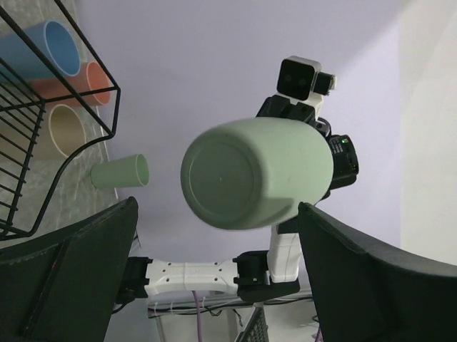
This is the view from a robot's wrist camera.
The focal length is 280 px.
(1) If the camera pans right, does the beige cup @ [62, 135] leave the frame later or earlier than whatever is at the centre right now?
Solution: earlier
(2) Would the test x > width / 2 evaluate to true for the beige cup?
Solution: no
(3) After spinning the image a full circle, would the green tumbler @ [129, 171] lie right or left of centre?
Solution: left
